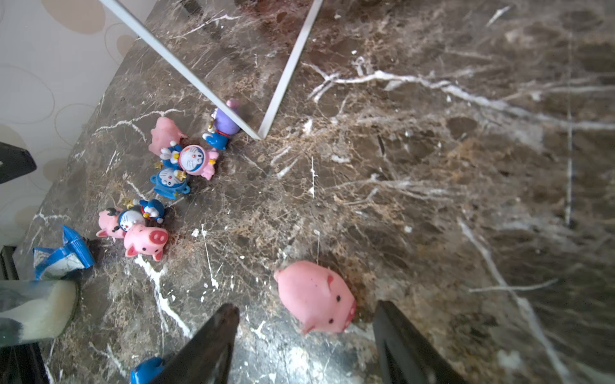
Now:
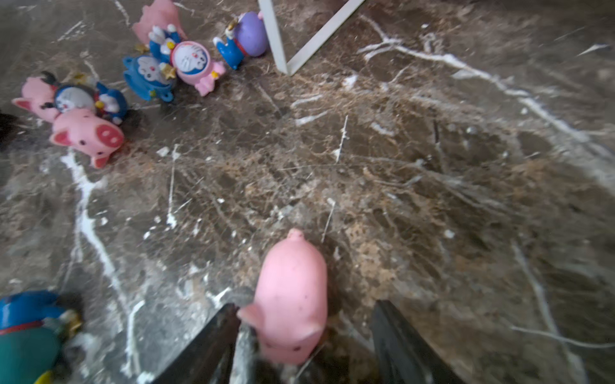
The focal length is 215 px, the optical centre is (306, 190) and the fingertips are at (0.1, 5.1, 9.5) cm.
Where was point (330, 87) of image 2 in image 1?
[294, 137]
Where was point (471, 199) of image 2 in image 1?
[419, 194]
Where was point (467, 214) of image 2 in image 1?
[418, 208]
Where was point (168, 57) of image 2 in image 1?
[177, 164]
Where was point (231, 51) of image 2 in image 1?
[217, 139]
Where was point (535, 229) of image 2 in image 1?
[474, 203]
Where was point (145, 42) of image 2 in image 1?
[160, 155]
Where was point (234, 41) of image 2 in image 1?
[217, 131]
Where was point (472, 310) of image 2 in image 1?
[437, 286]
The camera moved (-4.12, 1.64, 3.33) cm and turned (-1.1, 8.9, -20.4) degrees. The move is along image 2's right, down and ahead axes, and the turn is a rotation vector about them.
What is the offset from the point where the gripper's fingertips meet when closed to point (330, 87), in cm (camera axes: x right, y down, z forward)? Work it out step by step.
Match in image 1: (294, 137)
Lens distortion: small
With the camera's turn undone = (294, 137) rotated by (1.1, -8.9, 20.4) degrees = (281, 125)
Shift in x = 281 - 330 = -49 px
Pixels from centre = 281 - 306 = -25 px
Depth = (focal length * move right - pixels from centre * move ahead) / shift = (215 * (-4.12) - (-25) * 3.33) / (-49) = (-885.8 - (-83.25)) / (-49) = -802.55 / (-49) = 16.4 cm
Right of the camera ~ 1.8 cm
Down from the camera ~ -7.3 cm
From the fingertips = (right, down, depth) - fingertips = (1.8, -7.3, 16.4) - (0.1, 5.1, 9.5) = (1.7, -12.4, 6.9) cm
Between the fingers? no
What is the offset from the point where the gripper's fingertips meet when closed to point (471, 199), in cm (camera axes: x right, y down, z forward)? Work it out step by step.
Match in image 1: (419, 194)
Lens distortion: small
With the camera's turn undone = (419, 194) rotated by (1.1, -8.9, 20.4) degrees = (373, 221)
Shift in x = 373 - 471 = -98 px
Pixels from centre = 373 - 306 = 67 px
Depth = (focal length * move right - pixels from centre * move ahead) / shift = (215 * (-4.12) - 67 * 3.33) / (-98) = (-885.8 - 223.11) / (-98) = -1108.91 / (-98) = 11.3 cm
Right of the camera = (x - centre x) * depth / focal length = (471 - 306) * 11.3 / 215 = 8.7 cm
Down from the camera = (y - centre y) * depth / focal length = (199 - 190) * 11.3 / 215 = 0.5 cm
From the fingertips = (right, down, depth) - fingertips = (8.7, 0.5, 11.3) - (0.1, 5.1, 9.5) = (8.6, -4.6, 1.8) cm
Between the fingers? no
